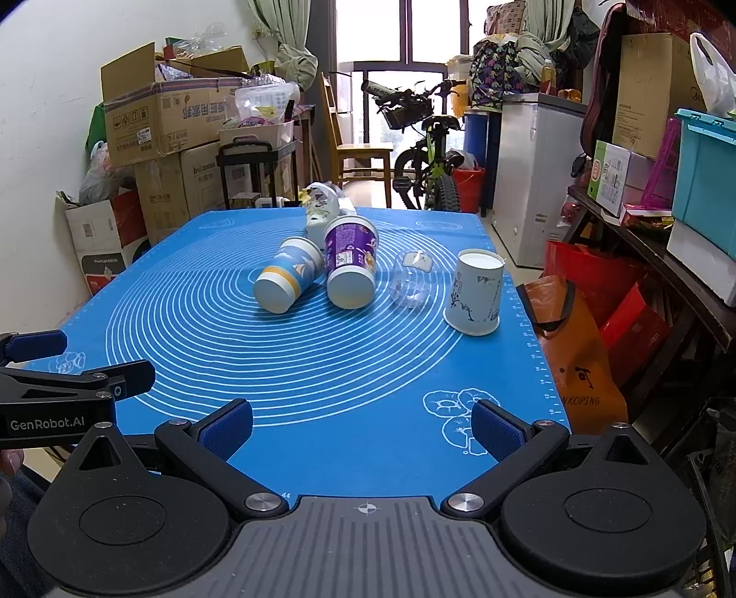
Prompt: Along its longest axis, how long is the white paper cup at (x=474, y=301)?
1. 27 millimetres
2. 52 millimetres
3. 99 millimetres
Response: 3.

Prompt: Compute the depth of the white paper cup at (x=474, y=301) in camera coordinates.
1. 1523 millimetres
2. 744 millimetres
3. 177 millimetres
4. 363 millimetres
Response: 4.

